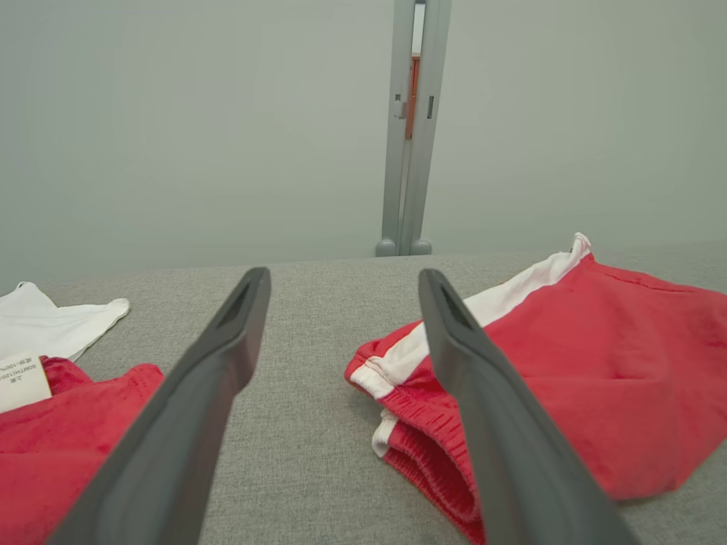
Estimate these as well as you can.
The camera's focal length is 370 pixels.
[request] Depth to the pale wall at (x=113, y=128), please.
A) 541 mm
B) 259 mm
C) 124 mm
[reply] A
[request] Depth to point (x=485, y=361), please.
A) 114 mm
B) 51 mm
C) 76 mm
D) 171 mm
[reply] C
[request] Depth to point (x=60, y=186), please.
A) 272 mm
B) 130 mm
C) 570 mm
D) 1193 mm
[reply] C
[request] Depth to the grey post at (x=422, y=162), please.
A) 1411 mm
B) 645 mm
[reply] B
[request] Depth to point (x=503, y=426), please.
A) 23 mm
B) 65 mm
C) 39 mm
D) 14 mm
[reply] B
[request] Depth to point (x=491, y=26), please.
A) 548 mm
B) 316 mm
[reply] A
